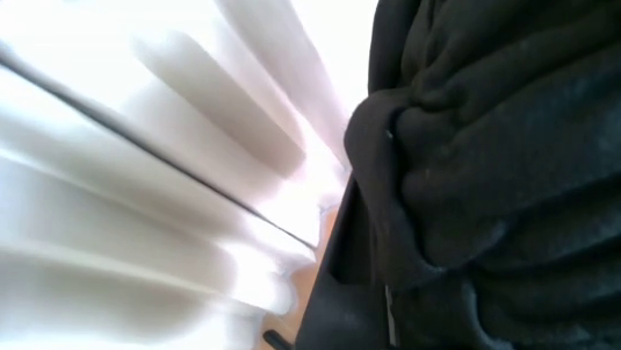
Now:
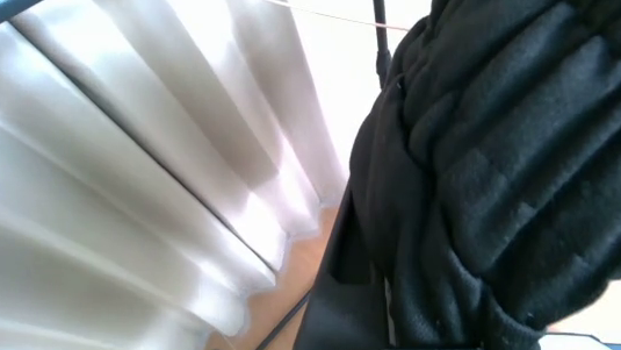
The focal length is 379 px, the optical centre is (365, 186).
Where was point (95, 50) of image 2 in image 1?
[81, 58]
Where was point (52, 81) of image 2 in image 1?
[41, 104]
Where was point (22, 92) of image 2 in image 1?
[17, 119]
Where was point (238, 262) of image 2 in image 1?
[274, 245]
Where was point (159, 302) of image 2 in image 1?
[207, 296]
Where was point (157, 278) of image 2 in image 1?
[199, 275]
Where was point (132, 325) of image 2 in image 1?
[186, 319]
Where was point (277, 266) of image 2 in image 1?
[315, 242]
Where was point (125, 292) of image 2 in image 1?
[172, 292]
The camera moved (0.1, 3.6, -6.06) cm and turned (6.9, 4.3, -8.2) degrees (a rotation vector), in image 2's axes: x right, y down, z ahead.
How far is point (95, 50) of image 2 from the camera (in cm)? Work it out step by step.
Match in image 1: (81, 58)
Lens distortion: small
With the camera's turn undone = (81, 58) rotated by (-6.9, -4.3, 8.2) degrees = (66, 60)
Shift in x = 66 - 95 = -29 px
Pixels from centre = 66 - 365 = -299 px
Depth = (focal length · move right - pixels from centre · move ahead) / shift = (379 · 0.1 - (-299) · (-6.06)) / (-29) = (37.9 - 1811.94) / (-29) = -1774.04 / (-29) = 61.2 cm
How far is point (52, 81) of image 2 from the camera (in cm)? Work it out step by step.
Match in image 1: (41, 104)
Lens distortion: too large to triangulate
Depth by eye ≈ 56.5 cm
